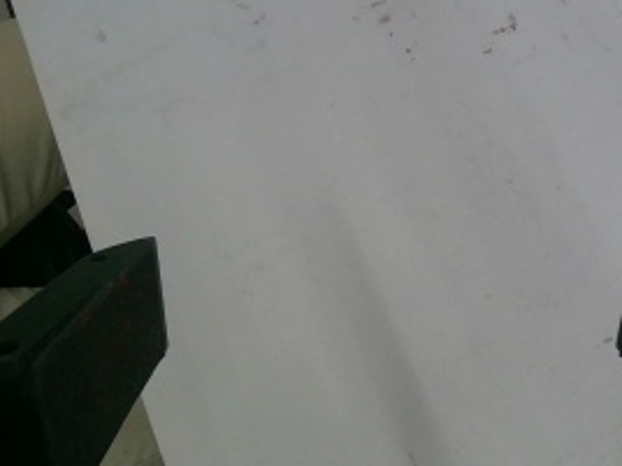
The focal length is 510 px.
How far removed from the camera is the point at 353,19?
27.0cm

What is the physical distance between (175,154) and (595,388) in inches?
9.04

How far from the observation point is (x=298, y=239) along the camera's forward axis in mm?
246

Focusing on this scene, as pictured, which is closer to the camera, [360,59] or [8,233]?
[360,59]

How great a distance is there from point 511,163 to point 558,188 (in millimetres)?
25

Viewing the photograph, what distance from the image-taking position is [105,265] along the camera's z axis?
8.4 cm

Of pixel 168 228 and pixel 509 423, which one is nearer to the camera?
pixel 509 423

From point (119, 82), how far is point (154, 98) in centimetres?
2.3

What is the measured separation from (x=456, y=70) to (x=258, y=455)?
8.29 inches

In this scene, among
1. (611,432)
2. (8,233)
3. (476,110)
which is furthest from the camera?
(8,233)

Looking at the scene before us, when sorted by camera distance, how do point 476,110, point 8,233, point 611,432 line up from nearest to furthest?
1. point 611,432
2. point 476,110
3. point 8,233

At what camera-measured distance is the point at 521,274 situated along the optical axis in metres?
0.232

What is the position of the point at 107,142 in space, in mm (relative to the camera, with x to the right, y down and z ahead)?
(-105, -47, 269)

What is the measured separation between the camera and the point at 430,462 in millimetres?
217

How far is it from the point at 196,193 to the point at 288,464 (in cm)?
13.5

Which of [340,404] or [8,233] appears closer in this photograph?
[340,404]

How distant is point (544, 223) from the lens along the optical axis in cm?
23.6

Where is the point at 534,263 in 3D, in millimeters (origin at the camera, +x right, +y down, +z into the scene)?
(106, 14, 232)

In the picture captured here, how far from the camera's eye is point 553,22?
25.8cm

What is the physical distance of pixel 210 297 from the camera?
0.802 feet

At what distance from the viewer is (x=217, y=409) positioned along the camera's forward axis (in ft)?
0.761

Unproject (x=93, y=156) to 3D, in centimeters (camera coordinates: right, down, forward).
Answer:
(-11.2, -4.0, 26.8)

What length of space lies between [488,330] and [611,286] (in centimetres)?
6.2
